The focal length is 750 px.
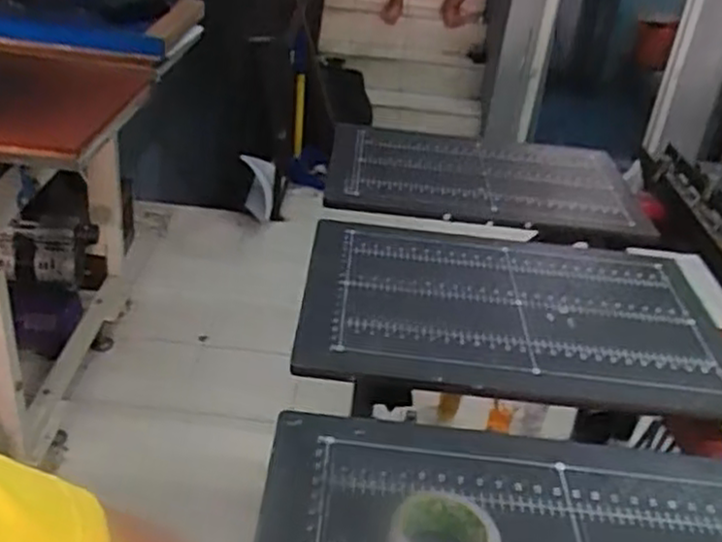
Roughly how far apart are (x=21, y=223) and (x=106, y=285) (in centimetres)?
34.4

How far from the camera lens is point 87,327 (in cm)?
202.8

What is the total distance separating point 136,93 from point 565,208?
85.1 cm

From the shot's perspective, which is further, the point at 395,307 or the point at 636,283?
the point at 636,283

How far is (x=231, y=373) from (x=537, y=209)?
1028 mm

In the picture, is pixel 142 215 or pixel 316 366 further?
pixel 142 215

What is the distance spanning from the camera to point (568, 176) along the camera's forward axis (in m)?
1.485

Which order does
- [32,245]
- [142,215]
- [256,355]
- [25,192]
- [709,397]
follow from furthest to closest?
[142,215]
[256,355]
[32,245]
[25,192]
[709,397]

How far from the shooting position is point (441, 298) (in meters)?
1.046

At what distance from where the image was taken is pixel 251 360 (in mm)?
2023

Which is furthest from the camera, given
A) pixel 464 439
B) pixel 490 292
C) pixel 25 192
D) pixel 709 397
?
pixel 25 192

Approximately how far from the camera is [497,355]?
961mm

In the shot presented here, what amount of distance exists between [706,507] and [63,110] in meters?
1.316

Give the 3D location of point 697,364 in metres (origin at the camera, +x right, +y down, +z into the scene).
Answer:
(0.437, 0.122, 0.981)

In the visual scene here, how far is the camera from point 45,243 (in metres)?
1.825

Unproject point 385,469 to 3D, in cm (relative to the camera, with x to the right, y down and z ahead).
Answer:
(2.6, 20.7, 78.0)

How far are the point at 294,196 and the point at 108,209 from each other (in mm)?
976

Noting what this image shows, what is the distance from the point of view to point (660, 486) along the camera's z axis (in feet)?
2.586

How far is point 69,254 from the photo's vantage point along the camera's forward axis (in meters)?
1.861

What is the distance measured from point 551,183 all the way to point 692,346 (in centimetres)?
50.0

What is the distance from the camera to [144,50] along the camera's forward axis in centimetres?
155.9

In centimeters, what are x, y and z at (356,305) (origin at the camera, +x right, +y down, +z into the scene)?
(-0.6, 4.7, 102.8)

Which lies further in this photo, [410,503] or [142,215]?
[142,215]
